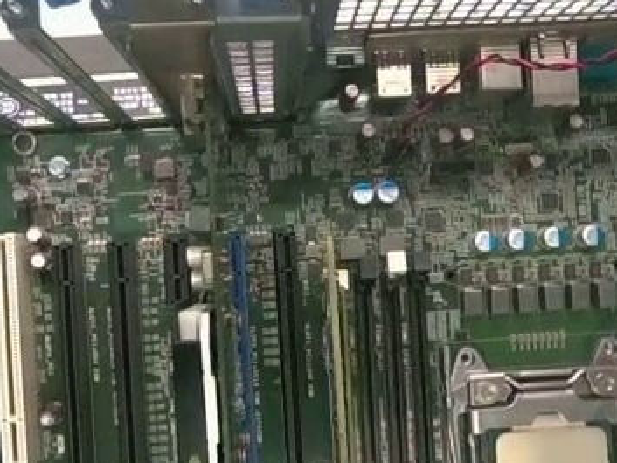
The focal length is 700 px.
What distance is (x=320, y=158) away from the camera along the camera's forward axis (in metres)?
0.267

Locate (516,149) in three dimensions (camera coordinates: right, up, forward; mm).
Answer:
(80, 31, 268)

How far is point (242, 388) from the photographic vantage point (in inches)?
9.86

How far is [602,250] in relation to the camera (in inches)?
10.61

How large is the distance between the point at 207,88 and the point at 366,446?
147 mm

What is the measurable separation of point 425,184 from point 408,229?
19 millimetres

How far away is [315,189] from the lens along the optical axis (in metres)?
0.267

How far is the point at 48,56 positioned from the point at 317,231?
12.1 centimetres

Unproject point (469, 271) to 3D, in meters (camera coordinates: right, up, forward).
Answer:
(0.062, -0.016, 0.266)

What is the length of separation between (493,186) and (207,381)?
0.458 feet

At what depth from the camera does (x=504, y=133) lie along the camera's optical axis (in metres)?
0.270

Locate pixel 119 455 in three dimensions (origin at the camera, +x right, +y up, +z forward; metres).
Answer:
(-0.071, -0.085, 0.257)

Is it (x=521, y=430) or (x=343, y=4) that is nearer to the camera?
(x=343, y=4)

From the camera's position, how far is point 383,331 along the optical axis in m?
0.262

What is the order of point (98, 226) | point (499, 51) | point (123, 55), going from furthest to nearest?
point (98, 226), point (499, 51), point (123, 55)

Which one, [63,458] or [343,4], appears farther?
[63,458]

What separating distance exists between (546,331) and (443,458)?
6.3 centimetres

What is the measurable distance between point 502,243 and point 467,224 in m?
0.015

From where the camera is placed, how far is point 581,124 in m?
0.272

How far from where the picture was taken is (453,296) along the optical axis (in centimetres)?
26.6

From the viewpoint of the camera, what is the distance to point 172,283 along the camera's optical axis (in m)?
0.261

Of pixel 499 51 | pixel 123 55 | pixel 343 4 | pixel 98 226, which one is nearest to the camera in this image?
pixel 123 55

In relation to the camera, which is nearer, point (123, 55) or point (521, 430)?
point (123, 55)
